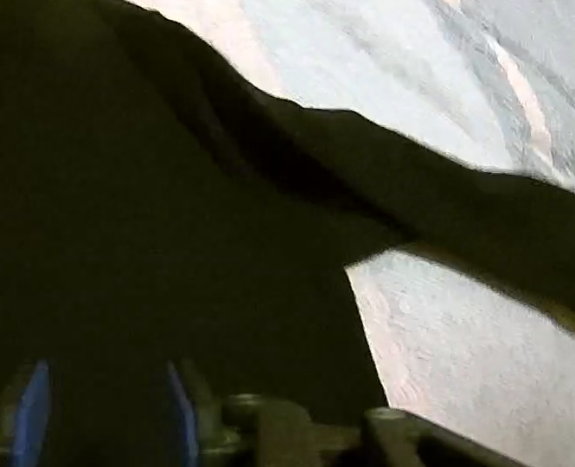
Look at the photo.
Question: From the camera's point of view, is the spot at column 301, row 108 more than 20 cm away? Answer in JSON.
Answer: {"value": true}

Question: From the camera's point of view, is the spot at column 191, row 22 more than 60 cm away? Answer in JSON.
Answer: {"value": false}

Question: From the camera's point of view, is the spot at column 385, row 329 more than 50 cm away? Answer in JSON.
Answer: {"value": false}

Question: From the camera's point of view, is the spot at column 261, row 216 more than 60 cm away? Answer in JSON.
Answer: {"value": false}

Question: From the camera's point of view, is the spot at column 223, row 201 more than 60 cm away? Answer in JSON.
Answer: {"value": false}

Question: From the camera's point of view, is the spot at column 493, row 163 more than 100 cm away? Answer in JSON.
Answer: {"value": false}

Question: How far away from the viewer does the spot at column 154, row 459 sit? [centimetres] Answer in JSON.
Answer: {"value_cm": 24.1}

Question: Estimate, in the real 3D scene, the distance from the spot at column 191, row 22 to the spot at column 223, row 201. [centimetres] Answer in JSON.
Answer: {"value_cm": 14.3}

